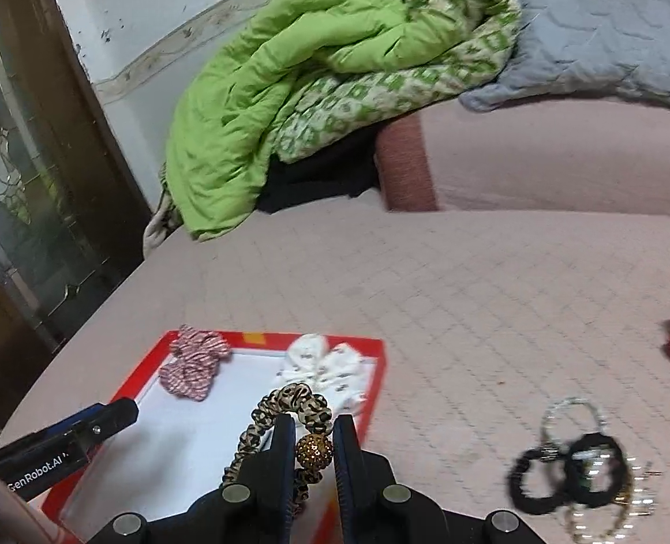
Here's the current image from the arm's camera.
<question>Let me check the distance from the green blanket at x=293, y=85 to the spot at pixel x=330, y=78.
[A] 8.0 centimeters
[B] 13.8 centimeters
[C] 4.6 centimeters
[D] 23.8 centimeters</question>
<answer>[A]</answer>
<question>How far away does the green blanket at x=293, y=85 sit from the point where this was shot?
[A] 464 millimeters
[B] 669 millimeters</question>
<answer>[B]</answer>
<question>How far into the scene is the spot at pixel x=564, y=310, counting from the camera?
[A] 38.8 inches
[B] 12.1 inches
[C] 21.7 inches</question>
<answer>[B]</answer>
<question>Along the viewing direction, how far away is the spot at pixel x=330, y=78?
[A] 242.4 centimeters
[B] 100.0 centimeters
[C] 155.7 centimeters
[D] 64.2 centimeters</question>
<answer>[D]</answer>
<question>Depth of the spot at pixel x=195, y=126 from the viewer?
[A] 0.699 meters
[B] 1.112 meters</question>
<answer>[A]</answer>
